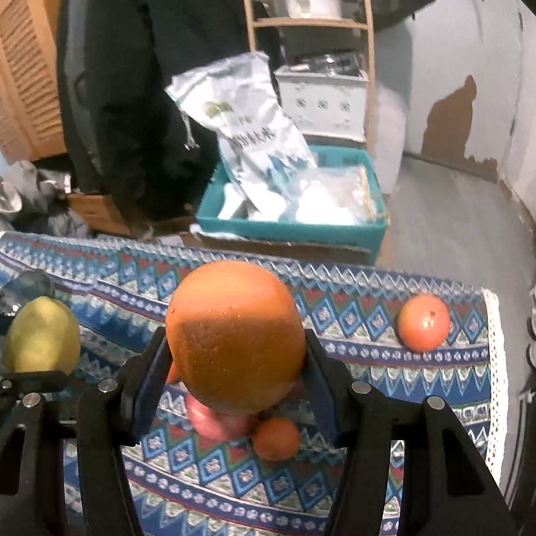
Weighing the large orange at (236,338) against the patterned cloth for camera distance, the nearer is the large orange.
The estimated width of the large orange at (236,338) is 4.8 cm.
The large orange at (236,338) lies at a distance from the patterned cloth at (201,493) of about 24.3 cm.
